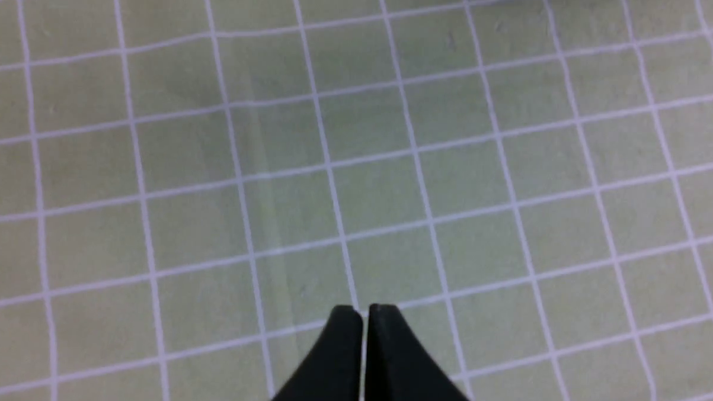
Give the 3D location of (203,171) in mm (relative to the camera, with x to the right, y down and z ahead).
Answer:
(-80, -15, 279)

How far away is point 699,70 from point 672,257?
0.392 ft

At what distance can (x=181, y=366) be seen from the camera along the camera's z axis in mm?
256

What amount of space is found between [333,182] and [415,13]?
0.113 meters

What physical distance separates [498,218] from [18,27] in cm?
27.6

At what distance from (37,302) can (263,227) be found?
0.112 metres

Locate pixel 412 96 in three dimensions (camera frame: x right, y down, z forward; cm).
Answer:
(3.2, -5.9, 30.3)

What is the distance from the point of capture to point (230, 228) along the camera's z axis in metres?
0.274

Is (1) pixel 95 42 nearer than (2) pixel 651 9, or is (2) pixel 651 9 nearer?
(1) pixel 95 42

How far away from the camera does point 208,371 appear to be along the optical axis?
10.14 inches

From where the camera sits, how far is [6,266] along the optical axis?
0.842 ft

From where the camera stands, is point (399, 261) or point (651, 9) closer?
point (399, 261)

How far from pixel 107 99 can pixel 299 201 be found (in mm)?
113

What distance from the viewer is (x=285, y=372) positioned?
262 mm

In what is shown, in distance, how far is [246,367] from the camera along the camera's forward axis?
10.25 inches

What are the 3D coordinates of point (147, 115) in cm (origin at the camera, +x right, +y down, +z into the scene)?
(-10.9, -4.4, 28.3)

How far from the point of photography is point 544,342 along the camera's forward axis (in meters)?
0.283

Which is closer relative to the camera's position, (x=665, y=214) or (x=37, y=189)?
(x=37, y=189)

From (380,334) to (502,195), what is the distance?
0.702 ft

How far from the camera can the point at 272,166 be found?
11.18 inches

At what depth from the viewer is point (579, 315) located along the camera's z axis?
28.8cm
